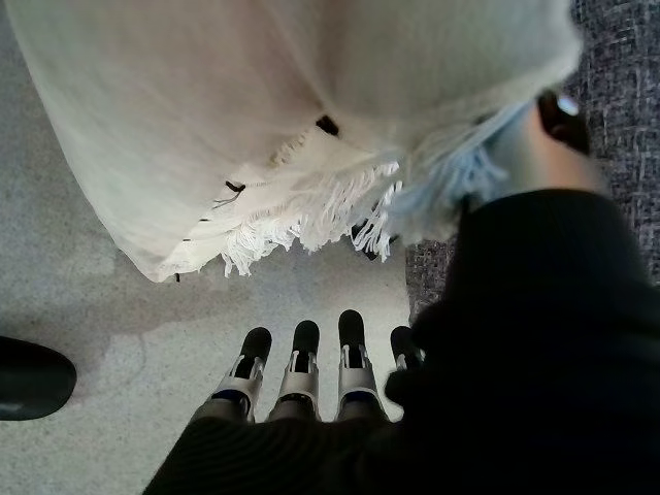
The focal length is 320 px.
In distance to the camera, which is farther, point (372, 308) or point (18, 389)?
point (372, 308)

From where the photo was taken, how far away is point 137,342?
1.237ft

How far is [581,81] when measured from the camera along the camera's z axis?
0.457 ft

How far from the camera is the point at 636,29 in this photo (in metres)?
0.128

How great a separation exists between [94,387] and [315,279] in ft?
0.981

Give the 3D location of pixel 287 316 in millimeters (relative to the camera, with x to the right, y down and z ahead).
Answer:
(-63, 93, 477)

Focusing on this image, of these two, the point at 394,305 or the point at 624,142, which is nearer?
the point at 624,142

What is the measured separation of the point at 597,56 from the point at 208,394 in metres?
0.471

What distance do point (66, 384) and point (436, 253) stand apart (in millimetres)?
393

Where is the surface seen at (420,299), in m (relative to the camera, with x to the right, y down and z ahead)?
(0.070, 0.035, 0.247)

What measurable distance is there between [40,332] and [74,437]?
0.393 feet

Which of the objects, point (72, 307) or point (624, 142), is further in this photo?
point (72, 307)

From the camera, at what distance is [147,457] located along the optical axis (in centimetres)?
37.9

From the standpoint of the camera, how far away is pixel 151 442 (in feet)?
1.250

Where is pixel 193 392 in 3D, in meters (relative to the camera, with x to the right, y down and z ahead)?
(-0.173, 0.175, 0.407)

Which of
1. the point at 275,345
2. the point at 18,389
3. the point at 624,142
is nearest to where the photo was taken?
the point at 624,142

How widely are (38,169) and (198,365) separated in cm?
28.0

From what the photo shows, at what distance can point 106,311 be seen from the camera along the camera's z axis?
0.363 metres

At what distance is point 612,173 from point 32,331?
0.481 metres

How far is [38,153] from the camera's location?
33.4 cm

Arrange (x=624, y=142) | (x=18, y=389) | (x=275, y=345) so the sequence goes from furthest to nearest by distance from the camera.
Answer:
(x=275, y=345) → (x=18, y=389) → (x=624, y=142)

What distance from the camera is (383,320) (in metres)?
0.570

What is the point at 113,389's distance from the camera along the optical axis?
36.4cm
